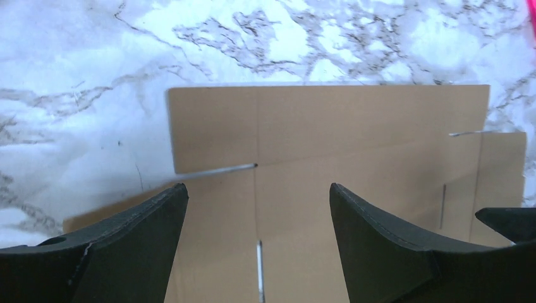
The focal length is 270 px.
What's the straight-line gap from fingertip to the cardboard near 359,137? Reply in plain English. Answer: The distance from the fingertips to the cardboard near 359,137 is 0.145 metres.
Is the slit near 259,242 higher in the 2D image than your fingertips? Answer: No.
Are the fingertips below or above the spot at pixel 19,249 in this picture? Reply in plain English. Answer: The fingertips appear above the spot at pixel 19,249 in the picture.
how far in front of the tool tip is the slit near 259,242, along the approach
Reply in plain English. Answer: Depth-wise, along the approach, the slit near 259,242 lies in front of the fingers by 0.006 metres.
